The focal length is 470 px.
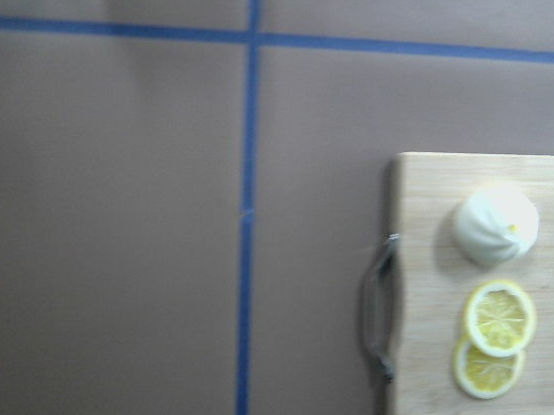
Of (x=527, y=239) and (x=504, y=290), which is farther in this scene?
(x=504, y=290)

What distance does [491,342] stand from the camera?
14.15 inches

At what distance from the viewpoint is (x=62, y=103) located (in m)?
0.344

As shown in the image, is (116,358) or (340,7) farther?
(340,7)

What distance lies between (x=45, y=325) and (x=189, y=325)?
10.4cm

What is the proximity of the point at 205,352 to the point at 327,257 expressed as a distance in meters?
0.119

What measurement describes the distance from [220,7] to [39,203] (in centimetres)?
19.8

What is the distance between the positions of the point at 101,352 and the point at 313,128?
233mm

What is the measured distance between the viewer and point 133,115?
35.1cm

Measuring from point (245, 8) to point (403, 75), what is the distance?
0.135 metres

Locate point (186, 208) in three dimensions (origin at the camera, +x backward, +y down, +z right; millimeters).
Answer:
(-355, 0, -68)

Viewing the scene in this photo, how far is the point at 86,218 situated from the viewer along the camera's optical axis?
1.133 ft

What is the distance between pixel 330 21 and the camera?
0.371 m

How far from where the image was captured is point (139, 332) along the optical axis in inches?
13.74

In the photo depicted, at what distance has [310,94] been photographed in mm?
369

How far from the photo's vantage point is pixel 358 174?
1.223 feet

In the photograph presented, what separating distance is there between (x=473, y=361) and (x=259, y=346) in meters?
0.168

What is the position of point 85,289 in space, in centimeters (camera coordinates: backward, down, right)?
(-34.4, 6.1, -14.1)

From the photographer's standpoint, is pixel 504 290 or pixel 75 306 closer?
pixel 75 306

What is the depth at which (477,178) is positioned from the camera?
370 mm

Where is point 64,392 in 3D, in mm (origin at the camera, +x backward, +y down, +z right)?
(-341, 136, -156)
